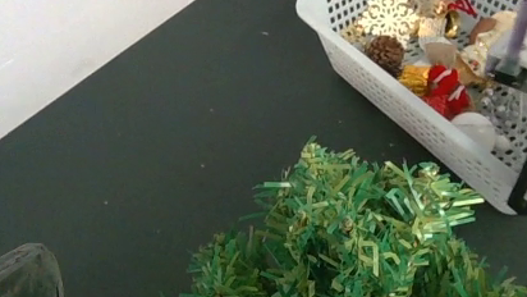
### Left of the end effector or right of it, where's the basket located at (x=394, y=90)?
Right

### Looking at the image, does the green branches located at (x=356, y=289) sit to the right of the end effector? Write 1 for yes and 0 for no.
1

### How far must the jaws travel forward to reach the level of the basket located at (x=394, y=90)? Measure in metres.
0.357 metres

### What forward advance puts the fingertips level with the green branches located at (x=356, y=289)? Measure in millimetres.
44 millimetres

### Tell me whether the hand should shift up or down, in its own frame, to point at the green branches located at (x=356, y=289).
Down

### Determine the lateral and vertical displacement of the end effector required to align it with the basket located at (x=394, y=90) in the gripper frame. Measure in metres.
0.088 metres right, 0.123 metres down

